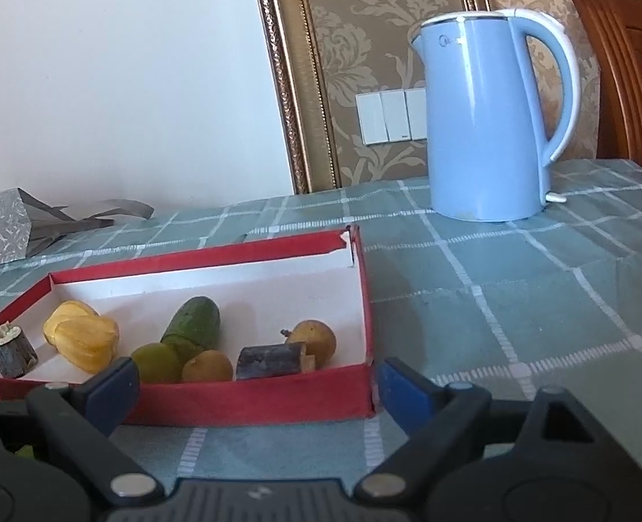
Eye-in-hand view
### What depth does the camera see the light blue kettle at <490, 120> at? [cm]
42 cm

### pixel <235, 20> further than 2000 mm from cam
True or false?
false

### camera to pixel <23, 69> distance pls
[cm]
73 cm

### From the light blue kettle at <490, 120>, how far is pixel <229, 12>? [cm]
57 cm

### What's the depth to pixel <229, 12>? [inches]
28 in

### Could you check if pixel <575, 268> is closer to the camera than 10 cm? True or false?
false

